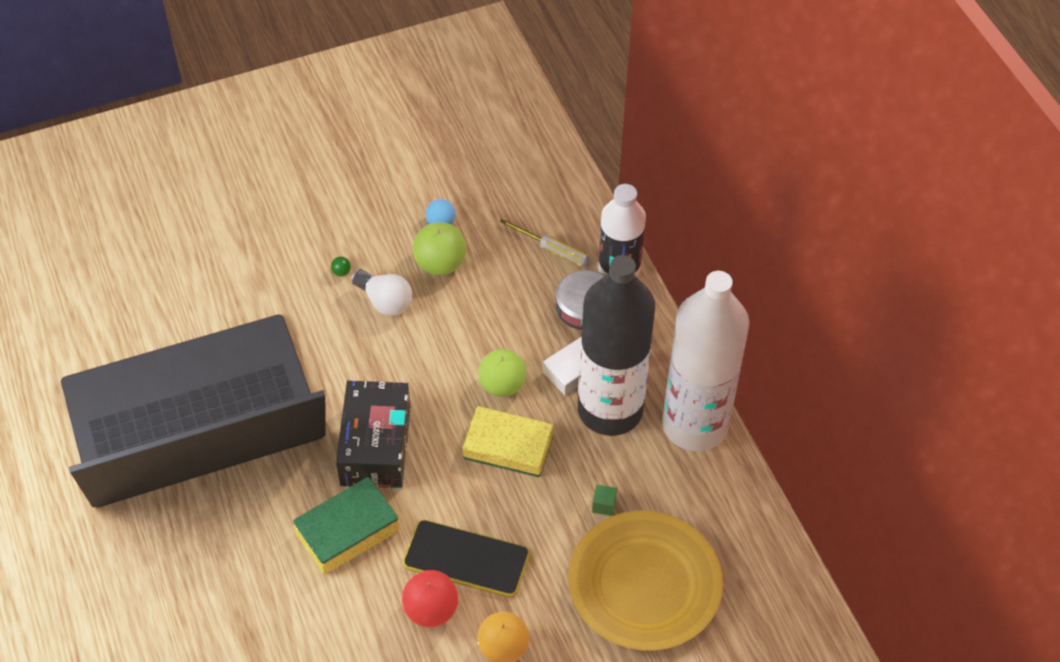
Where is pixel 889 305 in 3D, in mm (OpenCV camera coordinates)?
(483, -34, 2198)

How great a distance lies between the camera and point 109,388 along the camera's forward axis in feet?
7.151

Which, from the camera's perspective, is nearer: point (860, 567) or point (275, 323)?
point (275, 323)

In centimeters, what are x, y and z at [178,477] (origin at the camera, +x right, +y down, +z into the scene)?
(-44.8, 18.6, 208.3)

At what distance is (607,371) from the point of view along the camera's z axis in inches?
80.13

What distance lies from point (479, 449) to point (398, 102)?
651 millimetres

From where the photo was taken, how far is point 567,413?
7.138ft

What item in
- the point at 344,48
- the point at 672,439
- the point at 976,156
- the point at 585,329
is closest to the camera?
the point at 976,156

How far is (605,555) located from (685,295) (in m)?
1.019

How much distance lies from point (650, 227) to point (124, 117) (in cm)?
102.4

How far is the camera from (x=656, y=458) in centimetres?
213.6

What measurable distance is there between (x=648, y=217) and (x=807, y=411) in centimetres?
60.5

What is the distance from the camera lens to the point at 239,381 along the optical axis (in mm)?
2186

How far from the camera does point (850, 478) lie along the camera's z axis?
2.514 meters

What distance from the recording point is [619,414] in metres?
2.113

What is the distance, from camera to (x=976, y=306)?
6.476 feet

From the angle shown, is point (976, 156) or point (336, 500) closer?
point (976, 156)
